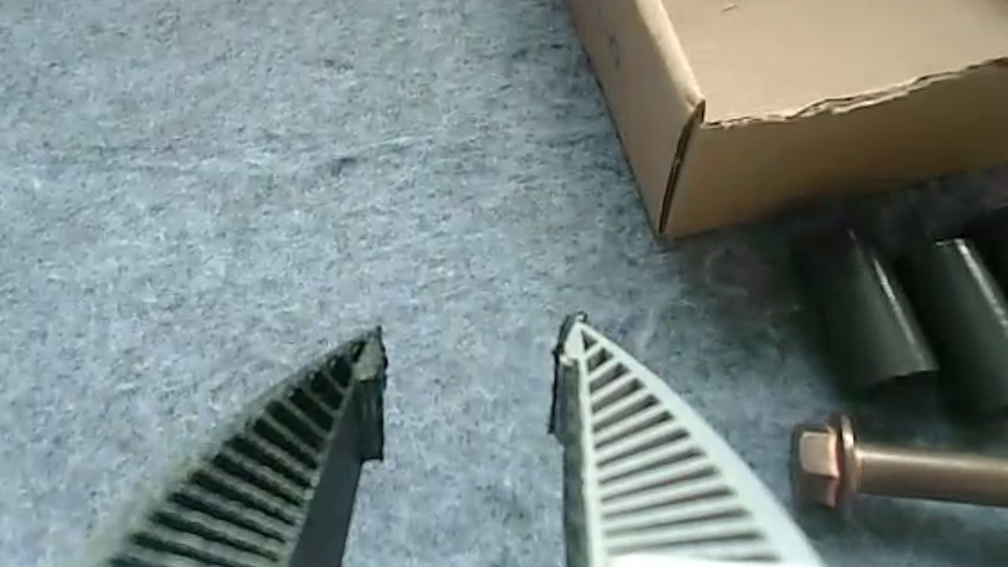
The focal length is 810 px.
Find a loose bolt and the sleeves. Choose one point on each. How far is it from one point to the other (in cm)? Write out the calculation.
Loose bolt: at (900, 468), depth ~ 15.2 cm
Sleeves: at (864, 312), depth ~ 16.6 cm
Difference across the image ~ 2.8 cm
Depth difference = 16.6 - 15.2 = 1.4 cm
Straight-line distance = sqrt(difference across the image**2 + depth difference**2) = sqrt(2.8**2 + 1.4**2) = 3.1 cm
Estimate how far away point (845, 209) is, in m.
0.191
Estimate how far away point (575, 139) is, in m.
0.212
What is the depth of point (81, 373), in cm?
20.1
